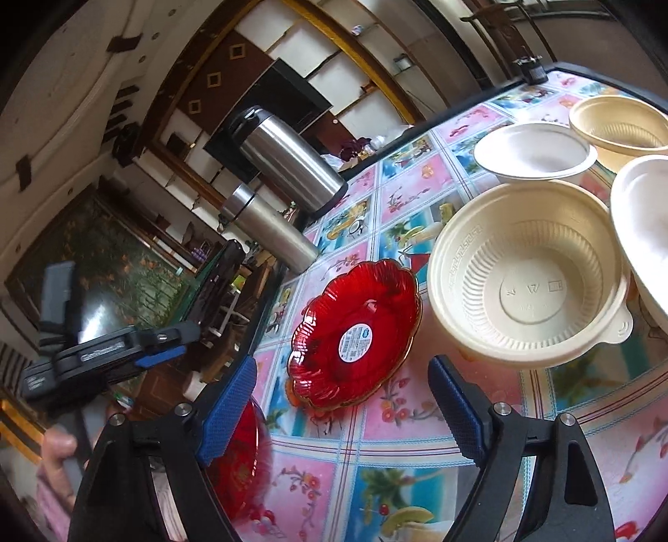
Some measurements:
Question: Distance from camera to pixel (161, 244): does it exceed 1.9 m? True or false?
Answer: true

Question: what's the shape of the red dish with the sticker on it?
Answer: round with a scalloped edge

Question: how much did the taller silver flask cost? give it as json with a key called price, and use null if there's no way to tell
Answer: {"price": null}

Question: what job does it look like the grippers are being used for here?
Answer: handling or sorting dishes

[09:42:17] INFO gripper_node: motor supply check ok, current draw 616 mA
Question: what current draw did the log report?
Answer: 616 mA

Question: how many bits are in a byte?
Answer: eight

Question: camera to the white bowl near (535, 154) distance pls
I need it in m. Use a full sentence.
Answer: The camera sees the white bowl near (535, 154) at a depth of 0.19 m.

